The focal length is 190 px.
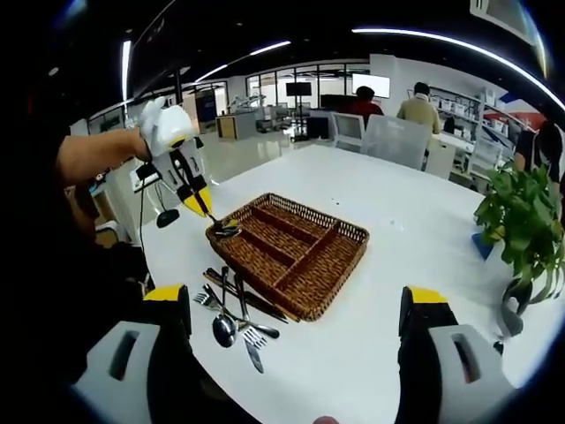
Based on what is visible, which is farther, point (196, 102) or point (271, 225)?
point (196, 102)

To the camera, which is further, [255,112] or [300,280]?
[255,112]

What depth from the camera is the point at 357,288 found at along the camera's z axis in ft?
1.158

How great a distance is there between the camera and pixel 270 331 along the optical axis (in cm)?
28.3

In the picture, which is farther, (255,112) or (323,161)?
(255,112)

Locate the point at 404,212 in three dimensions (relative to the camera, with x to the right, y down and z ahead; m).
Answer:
(0.387, 0.025, 0.566)

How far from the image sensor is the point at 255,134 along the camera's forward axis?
537.9 cm

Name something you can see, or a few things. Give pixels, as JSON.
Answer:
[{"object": "potted plant", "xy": [521, 221]}, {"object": "spoon", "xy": [222, 230]}]

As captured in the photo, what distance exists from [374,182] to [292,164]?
1.405 feet

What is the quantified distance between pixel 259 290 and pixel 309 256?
0.440 feet

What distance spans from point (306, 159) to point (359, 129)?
1.318m

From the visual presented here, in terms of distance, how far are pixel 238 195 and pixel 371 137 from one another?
0.966 meters

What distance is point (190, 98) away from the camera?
502.9 centimetres

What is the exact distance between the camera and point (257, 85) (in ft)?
19.184

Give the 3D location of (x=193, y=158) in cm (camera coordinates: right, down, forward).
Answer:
(-16.6, -7.7, 27.1)

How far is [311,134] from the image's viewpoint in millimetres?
4724

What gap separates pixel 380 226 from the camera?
516mm

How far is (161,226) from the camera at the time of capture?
0.555m
